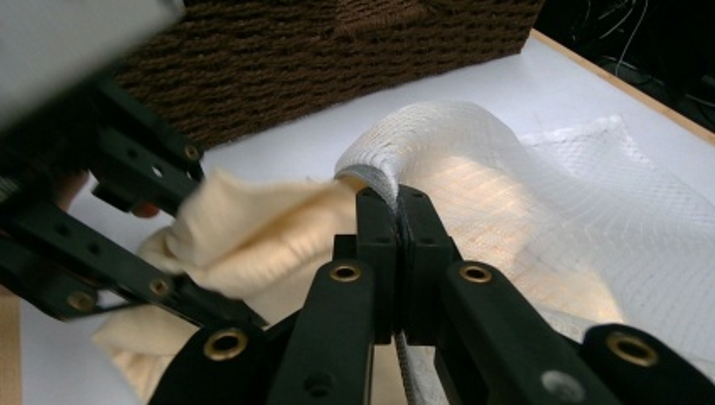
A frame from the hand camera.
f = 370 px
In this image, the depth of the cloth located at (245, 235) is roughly 13 cm.
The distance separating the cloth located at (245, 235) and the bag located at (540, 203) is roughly 20 cm.
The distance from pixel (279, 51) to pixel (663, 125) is 33 cm.
